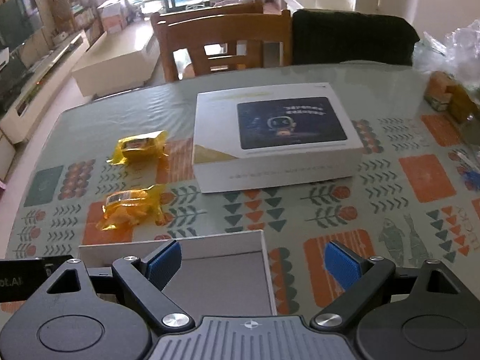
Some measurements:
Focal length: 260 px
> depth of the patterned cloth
37.3 cm
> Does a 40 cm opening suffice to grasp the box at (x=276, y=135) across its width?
Yes
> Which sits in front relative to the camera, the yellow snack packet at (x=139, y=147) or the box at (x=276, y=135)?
The box
